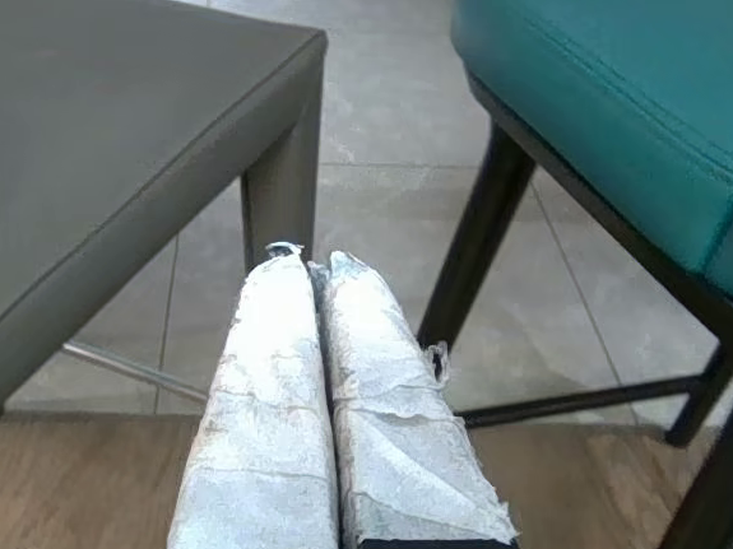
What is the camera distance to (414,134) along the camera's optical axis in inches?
62.83

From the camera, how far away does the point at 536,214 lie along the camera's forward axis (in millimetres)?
1420

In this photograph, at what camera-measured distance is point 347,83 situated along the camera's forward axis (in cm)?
173.6

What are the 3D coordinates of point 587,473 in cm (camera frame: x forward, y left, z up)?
(100.8, -25.3, -23.4)

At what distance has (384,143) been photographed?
1.562 meters

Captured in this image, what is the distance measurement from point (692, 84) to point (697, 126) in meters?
0.029

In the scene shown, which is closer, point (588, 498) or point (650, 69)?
point (650, 69)

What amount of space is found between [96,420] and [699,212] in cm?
77.2

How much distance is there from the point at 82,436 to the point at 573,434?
596mm

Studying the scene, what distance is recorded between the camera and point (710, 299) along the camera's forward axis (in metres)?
0.411

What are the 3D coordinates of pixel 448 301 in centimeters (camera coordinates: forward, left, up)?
(73.5, -6.7, -2.4)

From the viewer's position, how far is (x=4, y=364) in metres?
0.300

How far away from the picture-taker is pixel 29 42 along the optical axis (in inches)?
18.56

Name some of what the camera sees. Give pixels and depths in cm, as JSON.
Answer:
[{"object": "teal stool", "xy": [697, 70], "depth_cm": 42.2}]

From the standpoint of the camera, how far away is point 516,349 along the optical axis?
45.79 inches

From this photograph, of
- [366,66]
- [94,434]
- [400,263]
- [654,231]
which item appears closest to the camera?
[654,231]

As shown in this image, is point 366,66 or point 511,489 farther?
point 366,66

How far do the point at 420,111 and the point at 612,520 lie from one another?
3.075 ft
